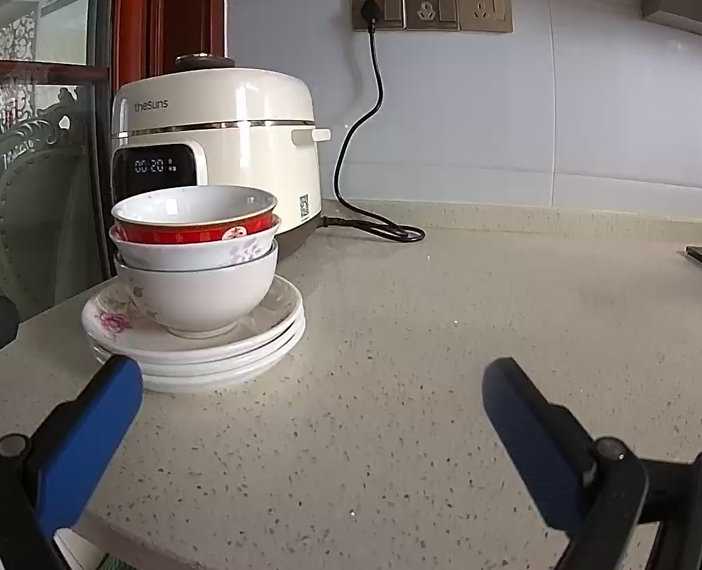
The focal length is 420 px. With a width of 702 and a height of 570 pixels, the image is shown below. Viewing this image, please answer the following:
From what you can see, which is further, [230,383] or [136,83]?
[136,83]

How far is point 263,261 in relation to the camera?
237mm

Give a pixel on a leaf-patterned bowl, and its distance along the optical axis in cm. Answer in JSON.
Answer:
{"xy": [199, 294], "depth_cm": 22.3}

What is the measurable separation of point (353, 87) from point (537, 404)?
0.60m

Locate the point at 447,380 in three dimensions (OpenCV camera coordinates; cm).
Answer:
(5.9, 5.8, 24.4)

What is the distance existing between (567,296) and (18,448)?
41.0 centimetres

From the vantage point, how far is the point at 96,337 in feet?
0.73

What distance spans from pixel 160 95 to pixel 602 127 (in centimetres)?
59.3

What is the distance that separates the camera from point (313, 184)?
1.615ft

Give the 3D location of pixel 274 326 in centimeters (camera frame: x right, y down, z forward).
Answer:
(-4.6, 2.5, 25.1)

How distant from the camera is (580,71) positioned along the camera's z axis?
49.5cm

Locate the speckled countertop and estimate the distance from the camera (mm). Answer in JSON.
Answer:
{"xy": [444, 334], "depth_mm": 301}

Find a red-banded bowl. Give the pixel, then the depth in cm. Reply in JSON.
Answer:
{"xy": [199, 229], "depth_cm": 20.5}

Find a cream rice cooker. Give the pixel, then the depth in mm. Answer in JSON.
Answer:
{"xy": [226, 131], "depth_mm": 348}

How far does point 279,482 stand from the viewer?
16.6cm

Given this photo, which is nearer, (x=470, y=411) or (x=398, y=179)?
(x=470, y=411)

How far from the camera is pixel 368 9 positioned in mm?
522

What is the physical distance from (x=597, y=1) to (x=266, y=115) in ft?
1.78

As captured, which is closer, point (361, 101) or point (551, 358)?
point (551, 358)

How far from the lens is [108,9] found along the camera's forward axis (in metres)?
0.47

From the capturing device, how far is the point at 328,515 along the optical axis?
0.491ft
